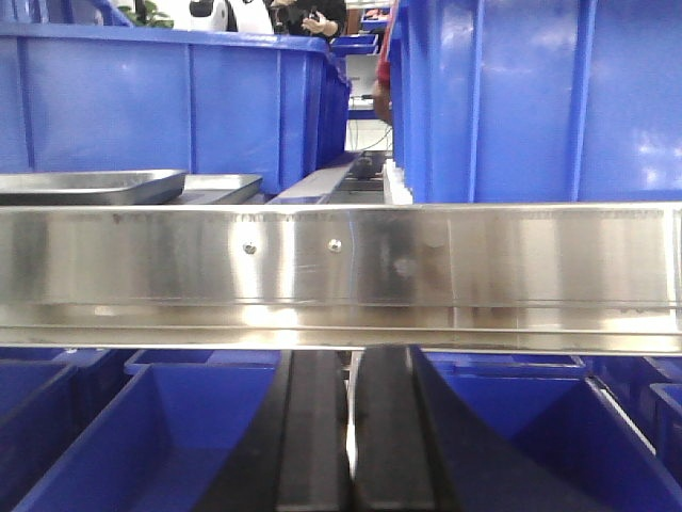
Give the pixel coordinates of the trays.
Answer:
(91,187)

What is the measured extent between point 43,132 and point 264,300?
1.342 feet

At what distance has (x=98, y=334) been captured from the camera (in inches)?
14.13

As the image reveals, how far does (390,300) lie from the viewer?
0.335 m

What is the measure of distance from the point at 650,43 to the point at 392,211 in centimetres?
18.8

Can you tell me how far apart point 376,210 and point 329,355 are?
0.224m

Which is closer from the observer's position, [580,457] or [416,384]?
[416,384]

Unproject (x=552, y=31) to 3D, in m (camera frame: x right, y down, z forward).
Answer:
(0.129, -0.127, 0.320)

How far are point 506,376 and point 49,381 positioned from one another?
0.748 m

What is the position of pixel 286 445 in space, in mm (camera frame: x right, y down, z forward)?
(-8, 31, 79)

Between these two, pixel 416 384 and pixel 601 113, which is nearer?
pixel 416 384

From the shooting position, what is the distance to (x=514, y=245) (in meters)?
0.317

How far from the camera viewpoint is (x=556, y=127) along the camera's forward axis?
13.28 inches

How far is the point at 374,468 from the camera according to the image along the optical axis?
0.246 ft

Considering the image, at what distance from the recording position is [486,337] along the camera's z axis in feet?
1.105

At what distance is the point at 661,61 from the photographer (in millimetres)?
323

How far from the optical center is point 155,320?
1.158 feet

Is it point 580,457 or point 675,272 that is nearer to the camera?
point 675,272
